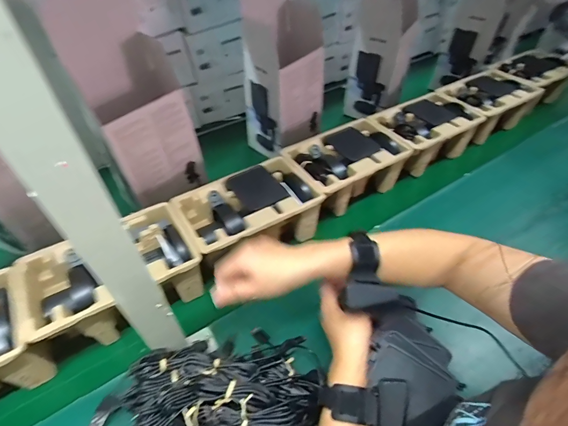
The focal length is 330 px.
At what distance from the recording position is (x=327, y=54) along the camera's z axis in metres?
1.071

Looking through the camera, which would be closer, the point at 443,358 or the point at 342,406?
the point at 342,406

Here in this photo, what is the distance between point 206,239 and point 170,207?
83mm

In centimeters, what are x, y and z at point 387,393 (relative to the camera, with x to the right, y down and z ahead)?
(11.3, 19.7, 35.7)

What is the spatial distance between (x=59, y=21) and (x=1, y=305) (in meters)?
0.528

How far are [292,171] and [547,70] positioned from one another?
77.4 cm

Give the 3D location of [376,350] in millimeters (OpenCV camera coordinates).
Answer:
(129, 192, 456)

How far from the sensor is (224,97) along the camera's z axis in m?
0.861

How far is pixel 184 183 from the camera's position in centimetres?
66.3

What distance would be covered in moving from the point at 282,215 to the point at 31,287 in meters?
0.363

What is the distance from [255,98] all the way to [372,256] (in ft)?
1.573

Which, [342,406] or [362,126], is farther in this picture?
[362,126]

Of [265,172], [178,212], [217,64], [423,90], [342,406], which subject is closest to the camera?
[342,406]

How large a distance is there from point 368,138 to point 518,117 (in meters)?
0.469

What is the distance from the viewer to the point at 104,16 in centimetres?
65.1

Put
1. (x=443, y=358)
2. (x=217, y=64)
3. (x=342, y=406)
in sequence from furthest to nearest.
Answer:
1. (x=217, y=64)
2. (x=443, y=358)
3. (x=342, y=406)

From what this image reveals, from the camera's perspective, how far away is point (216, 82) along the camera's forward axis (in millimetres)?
828

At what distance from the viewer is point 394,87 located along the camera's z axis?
0.846 meters

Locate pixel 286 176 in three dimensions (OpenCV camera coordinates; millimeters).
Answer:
(4, -65, 591)

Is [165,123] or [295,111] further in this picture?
[295,111]

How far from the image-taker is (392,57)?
30.65 inches

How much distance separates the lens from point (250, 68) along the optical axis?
0.682 metres

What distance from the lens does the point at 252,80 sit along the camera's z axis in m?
0.697
